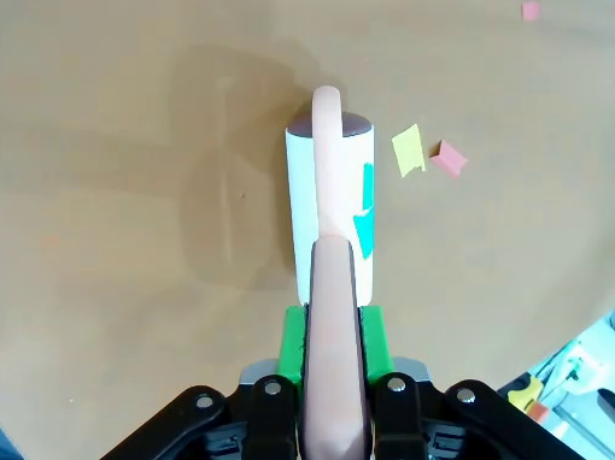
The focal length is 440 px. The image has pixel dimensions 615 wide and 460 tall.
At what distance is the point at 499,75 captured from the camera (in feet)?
0.87

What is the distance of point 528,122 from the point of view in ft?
0.98

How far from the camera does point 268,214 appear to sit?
0.780ft

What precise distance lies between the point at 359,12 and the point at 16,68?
0.17 meters

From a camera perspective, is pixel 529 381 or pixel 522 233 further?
pixel 529 381

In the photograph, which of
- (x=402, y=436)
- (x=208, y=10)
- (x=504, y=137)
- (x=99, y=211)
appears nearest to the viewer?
(x=402, y=436)

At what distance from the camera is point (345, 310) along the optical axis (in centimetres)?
12.4

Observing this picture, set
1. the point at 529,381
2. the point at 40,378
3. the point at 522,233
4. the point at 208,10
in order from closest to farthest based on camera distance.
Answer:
the point at 208,10
the point at 40,378
the point at 522,233
the point at 529,381

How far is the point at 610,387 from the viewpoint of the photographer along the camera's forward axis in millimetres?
752

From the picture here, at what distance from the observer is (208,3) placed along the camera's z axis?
17.2 cm

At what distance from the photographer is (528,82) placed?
28.0 cm

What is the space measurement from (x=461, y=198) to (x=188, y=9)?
8.71 inches

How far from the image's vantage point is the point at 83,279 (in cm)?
20.7

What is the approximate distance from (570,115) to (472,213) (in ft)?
0.44

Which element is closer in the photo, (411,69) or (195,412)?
(195,412)

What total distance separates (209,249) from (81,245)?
0.225 feet

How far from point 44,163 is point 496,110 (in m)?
0.28

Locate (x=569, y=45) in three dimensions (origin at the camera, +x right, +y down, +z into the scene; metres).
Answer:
(0.209, -0.148, 0.283)

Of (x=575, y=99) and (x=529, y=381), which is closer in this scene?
(x=575, y=99)

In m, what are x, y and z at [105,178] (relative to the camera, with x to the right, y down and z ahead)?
(-0.095, -0.023, 0.189)

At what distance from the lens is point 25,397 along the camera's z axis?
0.22 meters

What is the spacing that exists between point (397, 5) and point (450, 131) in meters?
0.09

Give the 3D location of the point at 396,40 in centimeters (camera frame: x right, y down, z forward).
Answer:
(4.8, -10.4, 22.1)
